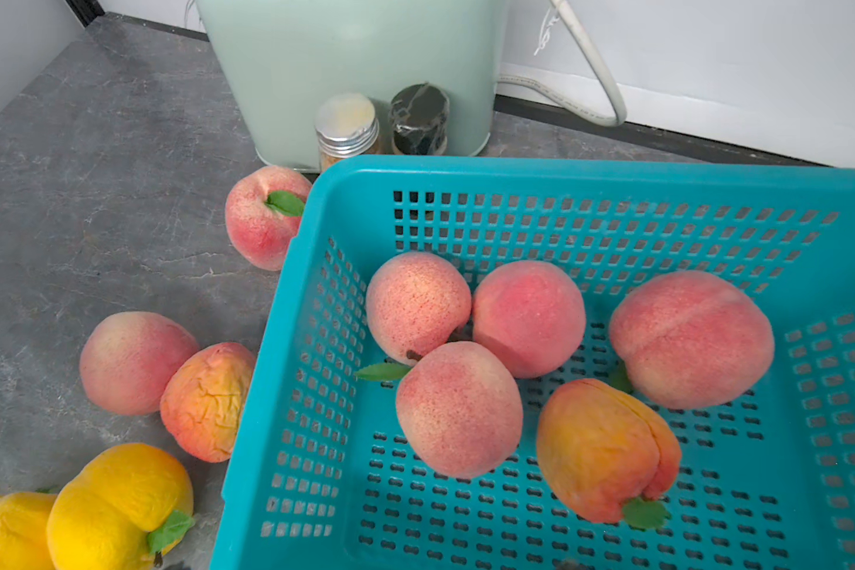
Suppose this picture is shown in an ordinary, unmirrored preview. Does the orange-red peach at (530, 315) appear on the right or left side of the pink peach at (260, 230)?
right

If the orange-red peach at (530, 315) were moved across to the opposite side of the gripper, which way would it go in the image, left or right?
left

If a plan requires the pink peach at (260, 230) to be left of the gripper in the camera view, is that requirement met?
yes

